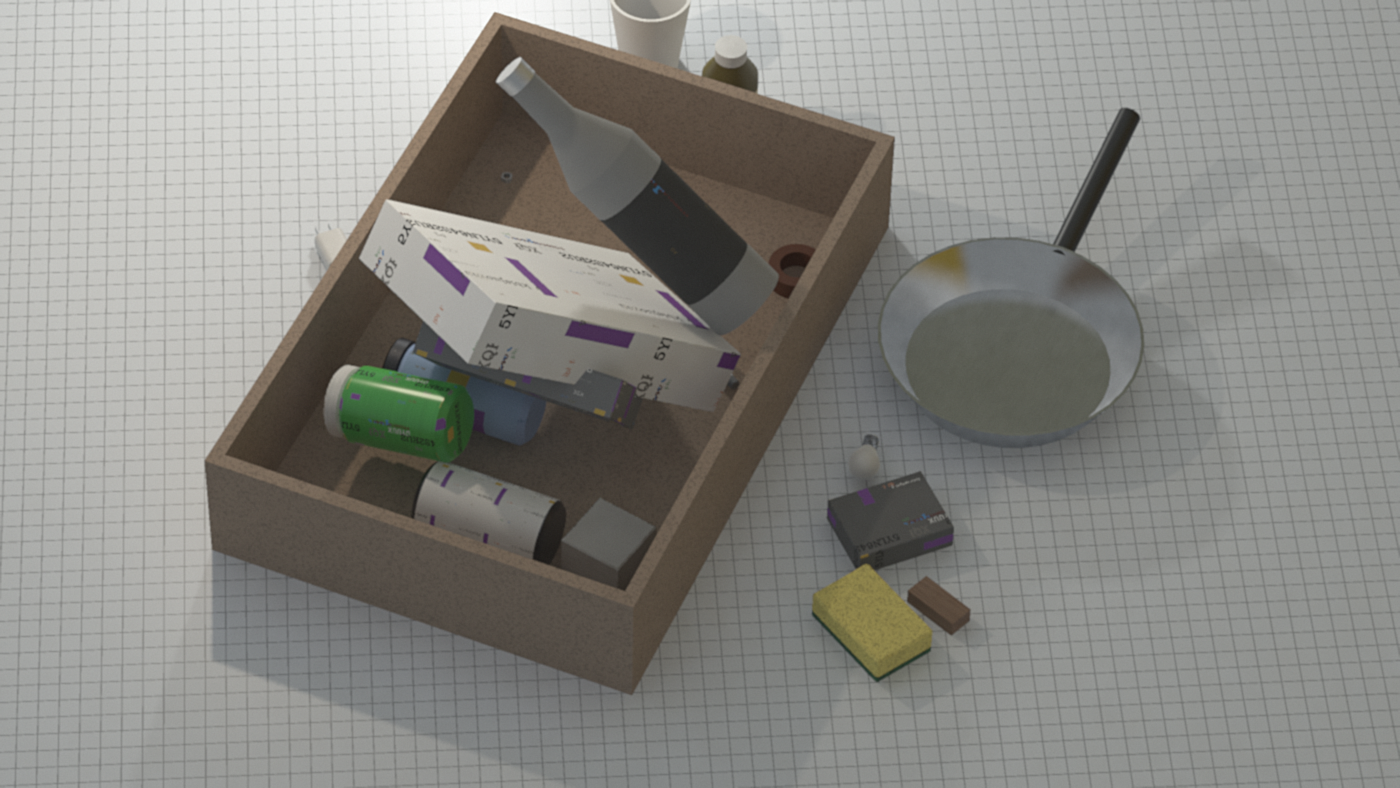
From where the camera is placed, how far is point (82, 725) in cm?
428.3

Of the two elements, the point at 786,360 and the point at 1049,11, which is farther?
the point at 1049,11

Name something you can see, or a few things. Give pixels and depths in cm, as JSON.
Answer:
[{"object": "box", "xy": [890, 522], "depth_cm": 441.3}, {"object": "block", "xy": [938, 605], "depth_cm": 436.6}]

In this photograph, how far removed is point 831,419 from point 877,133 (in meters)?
0.273

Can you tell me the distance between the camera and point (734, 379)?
14.888 ft

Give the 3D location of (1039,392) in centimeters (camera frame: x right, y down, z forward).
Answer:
(30.6, -0.1, 454.6)

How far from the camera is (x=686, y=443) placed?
4.500 meters

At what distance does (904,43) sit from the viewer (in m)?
4.843

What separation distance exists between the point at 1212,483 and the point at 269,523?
83.7 centimetres

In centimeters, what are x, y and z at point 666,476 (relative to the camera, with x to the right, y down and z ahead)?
(-3.0, 7.3, 447.4)

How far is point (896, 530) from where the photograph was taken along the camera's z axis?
4.407m

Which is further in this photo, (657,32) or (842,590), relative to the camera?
(657,32)

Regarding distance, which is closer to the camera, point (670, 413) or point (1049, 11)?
point (670, 413)

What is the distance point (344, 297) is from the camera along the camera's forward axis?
4498 mm

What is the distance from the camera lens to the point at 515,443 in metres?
4.474

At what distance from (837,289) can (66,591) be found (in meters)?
0.748

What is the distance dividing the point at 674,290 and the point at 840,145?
26.5 cm

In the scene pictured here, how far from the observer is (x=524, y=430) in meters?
4.460
